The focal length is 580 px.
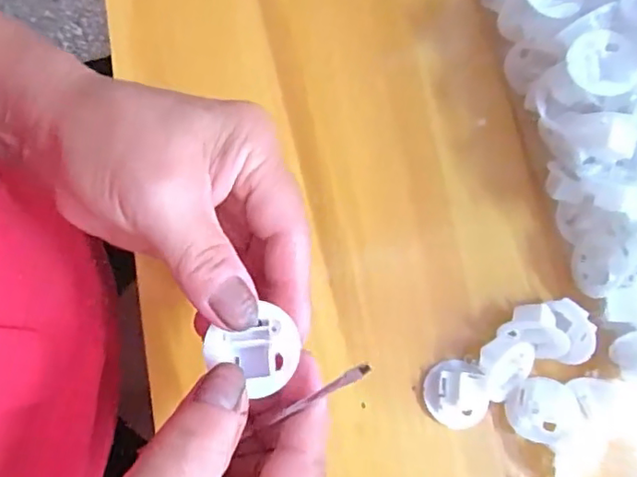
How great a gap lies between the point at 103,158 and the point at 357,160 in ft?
0.578

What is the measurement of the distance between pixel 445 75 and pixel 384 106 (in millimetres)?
43

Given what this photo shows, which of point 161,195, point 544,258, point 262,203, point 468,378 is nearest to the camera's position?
point 161,195

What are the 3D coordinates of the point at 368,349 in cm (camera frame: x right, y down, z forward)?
(2.6, 5.8, 30.4)

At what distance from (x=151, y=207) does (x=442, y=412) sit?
188 mm

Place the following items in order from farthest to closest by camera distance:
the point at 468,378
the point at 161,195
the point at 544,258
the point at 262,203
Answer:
the point at 544,258, the point at 468,378, the point at 262,203, the point at 161,195

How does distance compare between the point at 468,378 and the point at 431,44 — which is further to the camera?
the point at 431,44

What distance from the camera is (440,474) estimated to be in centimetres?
29.9

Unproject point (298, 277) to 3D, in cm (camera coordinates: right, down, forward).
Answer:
(-0.7, 1.4, 20.8)

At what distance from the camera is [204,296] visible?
0.633ft

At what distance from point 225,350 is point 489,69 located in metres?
0.253

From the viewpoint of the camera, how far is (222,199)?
0.674 ft

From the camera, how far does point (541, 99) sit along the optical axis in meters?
0.311

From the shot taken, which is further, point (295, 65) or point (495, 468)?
point (295, 65)

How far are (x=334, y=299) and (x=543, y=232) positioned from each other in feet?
0.404

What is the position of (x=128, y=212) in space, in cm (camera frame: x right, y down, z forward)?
(-6.2, -0.9, 18.6)

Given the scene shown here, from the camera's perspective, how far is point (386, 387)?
303 millimetres

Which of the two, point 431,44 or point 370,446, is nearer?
point 370,446

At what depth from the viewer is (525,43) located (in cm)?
32.2

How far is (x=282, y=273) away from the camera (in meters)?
0.208

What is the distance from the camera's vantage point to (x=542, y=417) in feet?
0.957

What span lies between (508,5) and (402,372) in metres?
0.207

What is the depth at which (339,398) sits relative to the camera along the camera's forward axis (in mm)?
301
